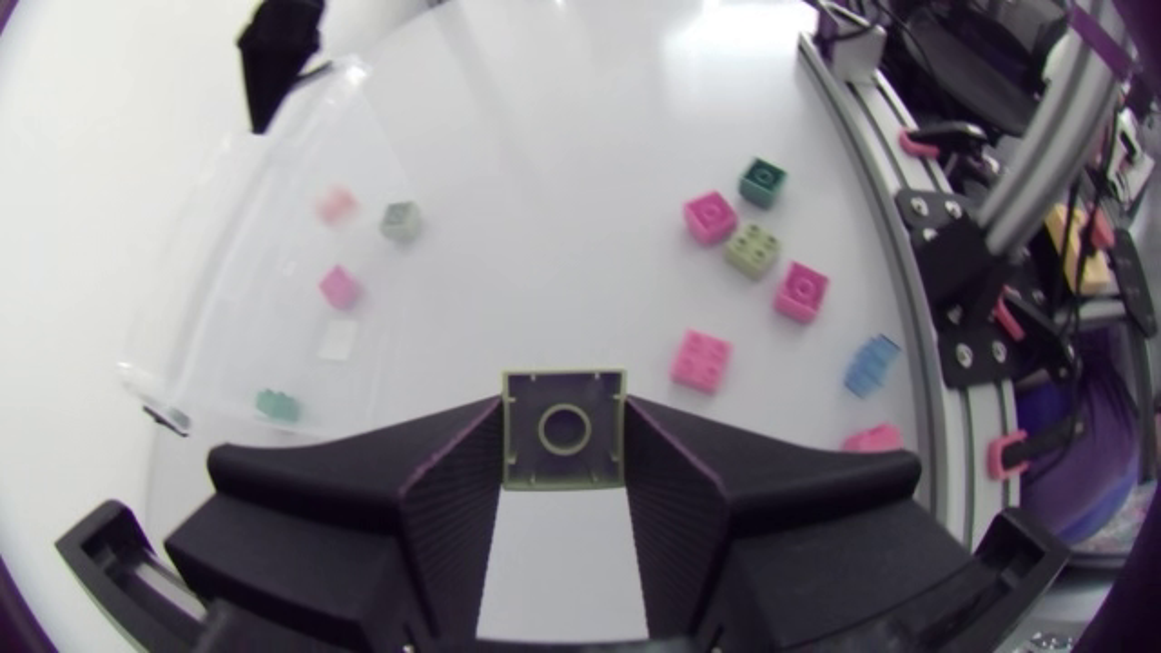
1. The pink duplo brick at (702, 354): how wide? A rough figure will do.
1 inch
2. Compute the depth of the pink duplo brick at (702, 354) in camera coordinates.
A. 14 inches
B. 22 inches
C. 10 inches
C
